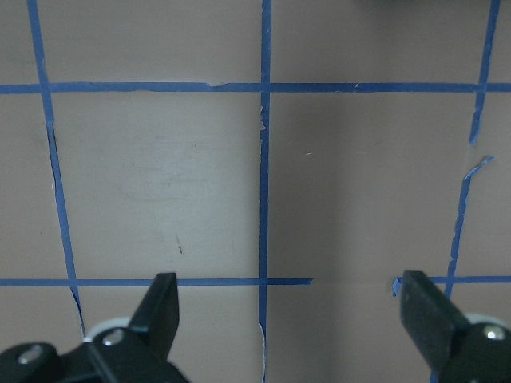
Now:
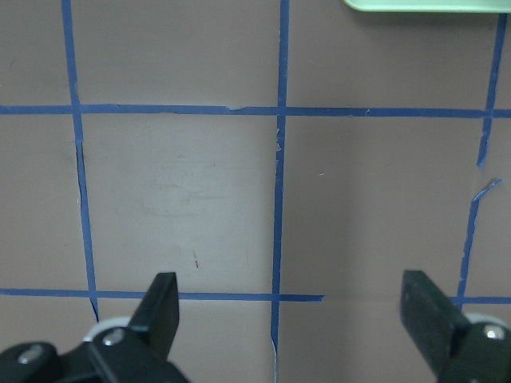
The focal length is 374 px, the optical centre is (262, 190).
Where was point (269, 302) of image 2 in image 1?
[256, 287]
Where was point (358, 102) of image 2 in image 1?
[346, 77]
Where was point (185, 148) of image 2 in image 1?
[164, 129]
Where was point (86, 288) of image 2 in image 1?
[66, 277]
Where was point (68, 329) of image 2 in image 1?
[49, 318]
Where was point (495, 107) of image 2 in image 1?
[488, 80]
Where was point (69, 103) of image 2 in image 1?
[36, 81]
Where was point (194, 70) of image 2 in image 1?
[170, 44]
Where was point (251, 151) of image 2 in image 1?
[234, 130]
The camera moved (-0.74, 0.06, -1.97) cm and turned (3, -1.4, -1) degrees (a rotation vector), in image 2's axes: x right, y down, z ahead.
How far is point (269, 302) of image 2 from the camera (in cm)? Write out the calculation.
In image 1: (256, 287)
Lens distortion: small
Corrected for the turn = (256, 287) rotated by (-3, 1.4, 1) degrees = (263, 308)
Disparity in x = 263 - 269 = -6 px, too small to triangulate
Depth ≈ 48.6 cm
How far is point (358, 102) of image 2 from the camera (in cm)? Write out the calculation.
In image 1: (346, 77)
Lens distortion: small
Corrected for the turn = (346, 77) rotated by (-3, 1.4, 1) degrees = (356, 99)
Disparity in y = 99 - 102 = -3 px, too small to triangulate
Depth ≈ 42.7 cm
